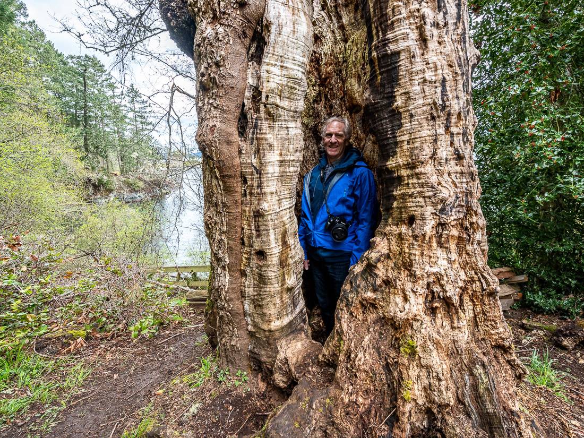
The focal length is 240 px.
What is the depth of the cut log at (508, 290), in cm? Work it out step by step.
Opposite edges: (497, 295), (520, 290)
True size ~ 35.8 cm
Apparent size = sqrt((520 - 497)**2 + (295 - 290)**2) = 24 px
Depth = focal length * true size / apparent size = 240 * 35.8 / 24 = 358.0 cm
